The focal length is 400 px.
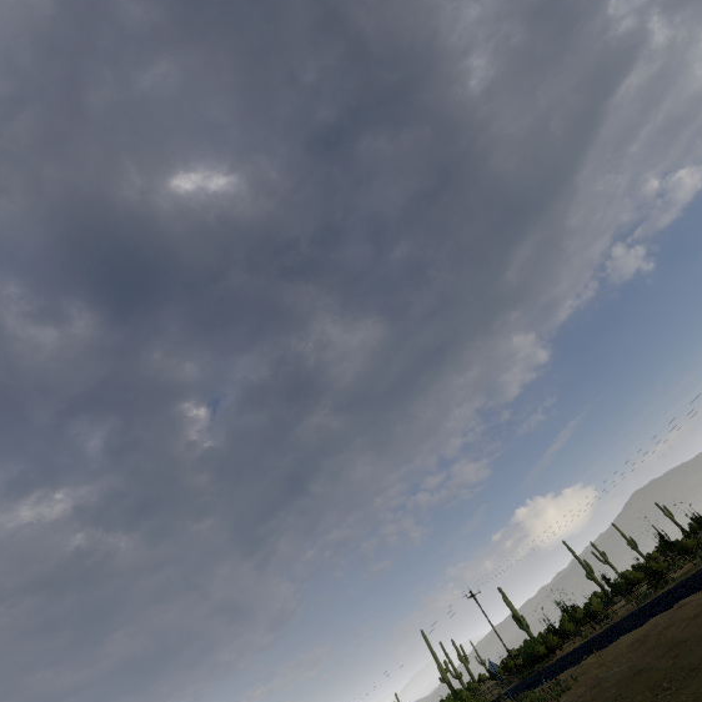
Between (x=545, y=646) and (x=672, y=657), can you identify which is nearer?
(x=672, y=657)

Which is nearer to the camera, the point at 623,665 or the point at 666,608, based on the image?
the point at 623,665

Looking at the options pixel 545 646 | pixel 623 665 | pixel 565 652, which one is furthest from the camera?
pixel 545 646

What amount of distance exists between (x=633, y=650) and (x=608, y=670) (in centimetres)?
148

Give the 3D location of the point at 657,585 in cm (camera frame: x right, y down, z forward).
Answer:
(2270, 1744, 2884)

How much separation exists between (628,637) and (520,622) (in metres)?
41.5

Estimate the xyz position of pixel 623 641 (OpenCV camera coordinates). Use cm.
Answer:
(1454, 1554, 2068)

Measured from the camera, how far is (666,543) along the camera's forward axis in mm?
55230

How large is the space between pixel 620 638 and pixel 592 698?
867 centimetres

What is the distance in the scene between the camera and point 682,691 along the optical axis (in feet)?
35.0

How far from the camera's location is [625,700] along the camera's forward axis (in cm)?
1293

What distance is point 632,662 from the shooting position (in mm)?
16256

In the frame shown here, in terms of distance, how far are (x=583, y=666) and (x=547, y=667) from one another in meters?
12.5

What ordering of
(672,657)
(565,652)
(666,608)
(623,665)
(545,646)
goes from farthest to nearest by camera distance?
(545,646)
(565,652)
(666,608)
(623,665)
(672,657)

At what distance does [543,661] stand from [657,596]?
16.8m

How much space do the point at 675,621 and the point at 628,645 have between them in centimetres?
302

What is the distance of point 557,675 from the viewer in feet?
79.4

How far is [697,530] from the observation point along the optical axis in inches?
2284

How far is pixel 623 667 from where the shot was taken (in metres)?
16.4

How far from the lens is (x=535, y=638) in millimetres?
47901

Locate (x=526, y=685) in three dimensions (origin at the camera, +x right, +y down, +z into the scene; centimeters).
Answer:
(1346, 2569, 2970)

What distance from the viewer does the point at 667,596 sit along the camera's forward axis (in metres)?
24.0
